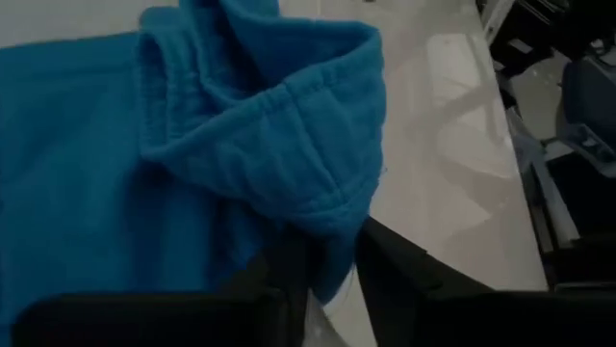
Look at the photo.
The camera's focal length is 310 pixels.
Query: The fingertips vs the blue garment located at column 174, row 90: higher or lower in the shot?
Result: In the shot, the fingertips appear lower than the blue garment located at column 174, row 90.
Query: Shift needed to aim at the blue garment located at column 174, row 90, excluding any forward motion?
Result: The in-plane displacement between the gripper axis and the blue garment located at column 174, row 90 amounts to 0.063 m to the left and 0.046 m up.
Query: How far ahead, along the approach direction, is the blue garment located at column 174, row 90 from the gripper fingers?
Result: Along the tool axis, the blue garment located at column 174, row 90 sits beyond the tool tip by 0.028 m.
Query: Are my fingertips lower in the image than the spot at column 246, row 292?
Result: No.
